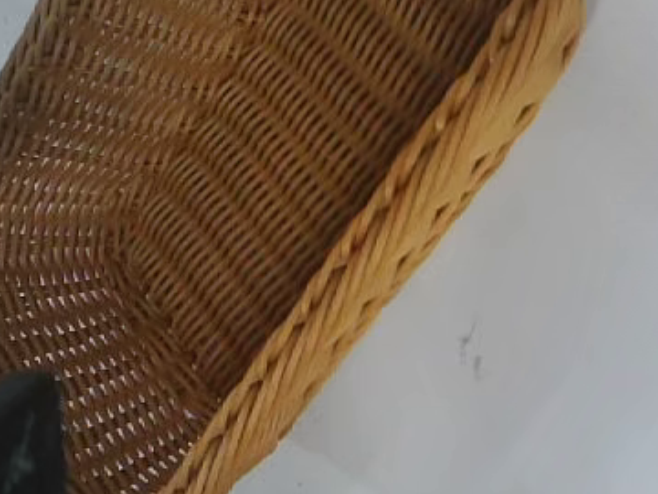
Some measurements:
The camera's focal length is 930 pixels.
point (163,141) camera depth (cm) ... 41.8
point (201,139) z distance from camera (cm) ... 41.1
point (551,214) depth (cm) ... 31.6
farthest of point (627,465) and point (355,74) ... point (355,74)
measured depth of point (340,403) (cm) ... 37.3
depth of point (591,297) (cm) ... 30.7
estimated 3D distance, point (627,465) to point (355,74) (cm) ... 17.4
